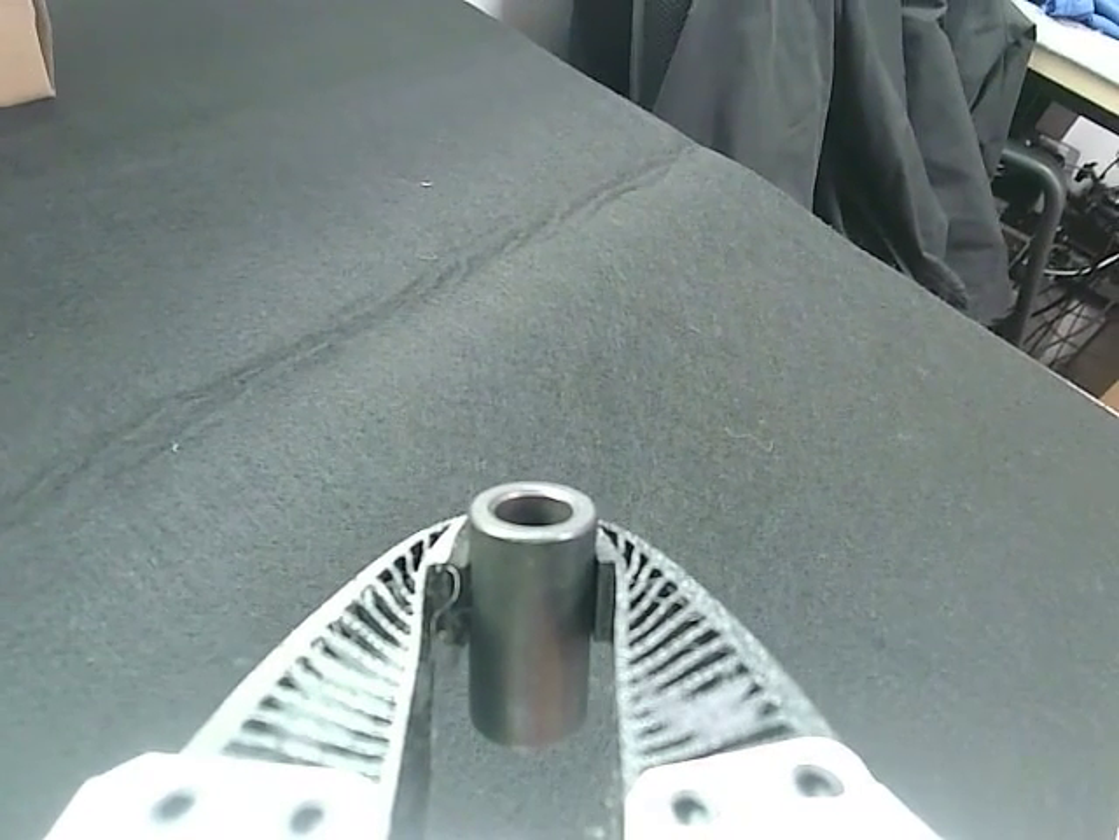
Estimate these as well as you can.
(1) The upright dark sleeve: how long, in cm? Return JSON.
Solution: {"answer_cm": 4.2}
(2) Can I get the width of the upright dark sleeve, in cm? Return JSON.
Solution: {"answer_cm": 2.1}
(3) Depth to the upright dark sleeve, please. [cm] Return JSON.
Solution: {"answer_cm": 12.0}
